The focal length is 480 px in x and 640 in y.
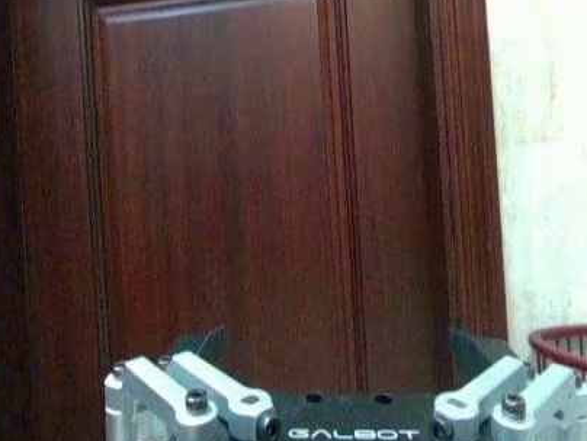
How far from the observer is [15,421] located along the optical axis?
76.9cm

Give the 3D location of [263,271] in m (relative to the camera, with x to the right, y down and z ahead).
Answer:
(-0.048, 0.062, 0.790)

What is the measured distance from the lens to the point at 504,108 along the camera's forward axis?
2.155ft

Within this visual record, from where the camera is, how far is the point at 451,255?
66.5cm

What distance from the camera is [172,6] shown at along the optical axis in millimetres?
785

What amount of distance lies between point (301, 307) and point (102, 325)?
0.328m

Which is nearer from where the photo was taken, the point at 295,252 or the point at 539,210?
the point at 539,210

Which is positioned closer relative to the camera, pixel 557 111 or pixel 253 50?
pixel 557 111

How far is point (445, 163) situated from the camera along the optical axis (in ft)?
2.179

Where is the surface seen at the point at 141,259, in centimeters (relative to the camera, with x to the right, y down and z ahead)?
(-25.0, 4.8, 79.9)

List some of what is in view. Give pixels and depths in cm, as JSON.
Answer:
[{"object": "dark wooden door", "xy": [220, 147], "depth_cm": 78.8}]

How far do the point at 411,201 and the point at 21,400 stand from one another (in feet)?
2.182

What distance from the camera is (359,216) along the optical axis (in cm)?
77.3

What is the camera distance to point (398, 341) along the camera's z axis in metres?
0.771

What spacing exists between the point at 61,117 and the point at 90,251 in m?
0.173

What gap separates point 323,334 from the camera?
0.785 m

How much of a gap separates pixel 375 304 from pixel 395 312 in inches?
1.33
